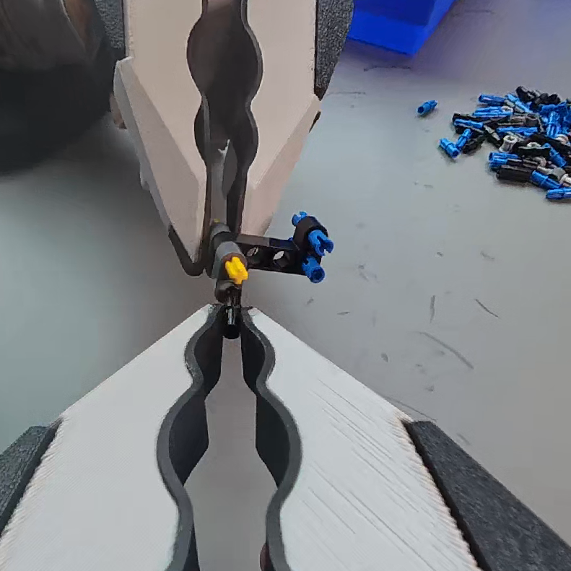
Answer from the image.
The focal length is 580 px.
Looking at this photo, would you say the surface at 216,111 is nearer to the camera than the surface at 537,554? (yes/no) -> No.
Looking at this photo, would you say the surface at 23,347 is nearer to the camera than the surface at 146,16? (yes/no) -> No.
Looking at this photo, would you say the surface at 486,331 is nearer to the camera than the surface at 546,450? (yes/no) -> No.
What is the direct line distance between the surface at 146,16 and the surface at 486,331? [centimeters] -> 17.8 centimetres.
Report the point-to-point distance between the surface at 546,450 and the surface at 23,347. [centimeters] -> 20.5 centimetres.
Between the surface at 537,554 and the surface at 216,111, what's the distance? [centimeters] -> 21.3 centimetres.
